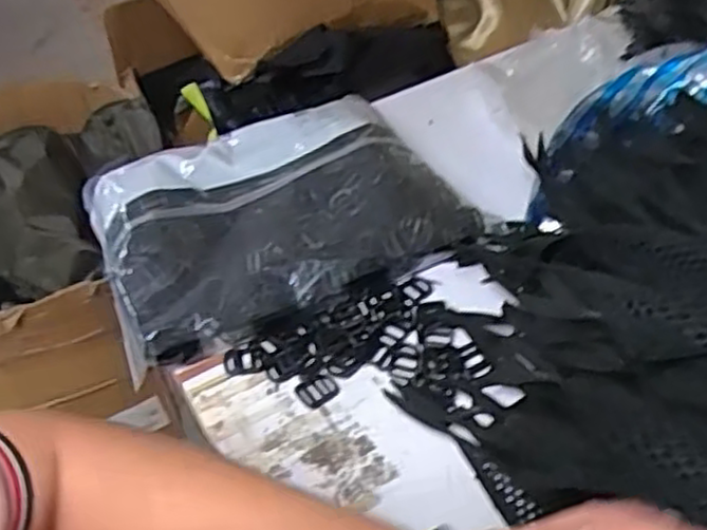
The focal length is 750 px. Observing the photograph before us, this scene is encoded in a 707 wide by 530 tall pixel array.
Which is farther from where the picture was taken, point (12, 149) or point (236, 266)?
point (12, 149)

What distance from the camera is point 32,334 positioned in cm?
106.2

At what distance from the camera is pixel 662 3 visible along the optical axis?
856 millimetres

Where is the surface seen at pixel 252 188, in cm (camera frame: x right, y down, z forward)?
(-10.1, -7.6, 74.8)

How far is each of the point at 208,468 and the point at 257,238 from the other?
35.4cm

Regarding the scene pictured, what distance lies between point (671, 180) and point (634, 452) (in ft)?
0.769

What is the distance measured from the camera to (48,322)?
105.8cm

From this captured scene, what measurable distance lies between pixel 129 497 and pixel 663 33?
0.765 m

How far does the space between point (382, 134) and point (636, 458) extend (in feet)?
1.447

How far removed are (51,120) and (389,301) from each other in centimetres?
93.0

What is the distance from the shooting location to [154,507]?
379mm

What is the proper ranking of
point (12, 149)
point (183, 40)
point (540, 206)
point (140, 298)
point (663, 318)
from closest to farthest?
point (663, 318)
point (140, 298)
point (540, 206)
point (12, 149)
point (183, 40)

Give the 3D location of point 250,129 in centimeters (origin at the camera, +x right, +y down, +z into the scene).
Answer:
(-10.7, -14.2, 78.9)

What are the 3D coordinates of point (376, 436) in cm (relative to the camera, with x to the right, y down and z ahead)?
(1.9, 13.9, 61.0)

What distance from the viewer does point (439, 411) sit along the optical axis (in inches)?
24.01

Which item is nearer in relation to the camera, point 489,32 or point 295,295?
point 295,295

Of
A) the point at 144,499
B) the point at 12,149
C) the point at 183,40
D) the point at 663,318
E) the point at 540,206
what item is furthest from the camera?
the point at 183,40

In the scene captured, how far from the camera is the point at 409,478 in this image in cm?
58.3

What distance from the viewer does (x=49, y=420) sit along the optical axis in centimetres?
38.9

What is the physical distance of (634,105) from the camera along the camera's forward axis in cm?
76.1

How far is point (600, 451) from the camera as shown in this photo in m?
0.466

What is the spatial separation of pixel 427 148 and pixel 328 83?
28.5 cm

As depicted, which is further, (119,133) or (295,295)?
(119,133)
